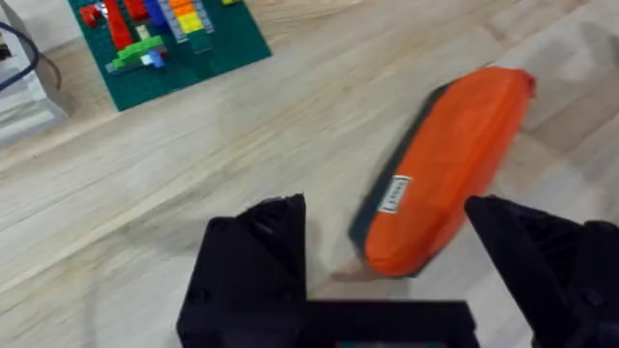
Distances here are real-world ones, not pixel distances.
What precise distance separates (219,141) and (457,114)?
221 mm

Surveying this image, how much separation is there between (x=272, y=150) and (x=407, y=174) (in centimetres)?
13.1

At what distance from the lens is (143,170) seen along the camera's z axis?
322 millimetres

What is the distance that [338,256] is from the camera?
33.3cm

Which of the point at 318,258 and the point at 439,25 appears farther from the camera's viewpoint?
the point at 439,25

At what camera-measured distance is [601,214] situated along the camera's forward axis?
395 millimetres

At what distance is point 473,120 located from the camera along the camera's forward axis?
29.5cm

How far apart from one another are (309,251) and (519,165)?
0.256 meters

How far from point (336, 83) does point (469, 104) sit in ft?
0.441

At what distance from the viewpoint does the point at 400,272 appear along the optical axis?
0.286 metres

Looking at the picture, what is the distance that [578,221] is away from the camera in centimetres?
38.8

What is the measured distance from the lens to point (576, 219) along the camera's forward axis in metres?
0.387

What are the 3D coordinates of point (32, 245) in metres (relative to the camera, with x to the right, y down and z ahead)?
(-0.228, 0.056, 0.292)

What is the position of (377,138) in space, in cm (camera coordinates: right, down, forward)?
(7.4, -4.1, 36.9)

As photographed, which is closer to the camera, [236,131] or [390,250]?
[390,250]

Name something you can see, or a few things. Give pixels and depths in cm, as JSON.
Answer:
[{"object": "bag", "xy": [455, 164], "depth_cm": 27.1}]

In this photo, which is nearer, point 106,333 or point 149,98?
point 106,333

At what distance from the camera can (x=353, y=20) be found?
1.307 feet
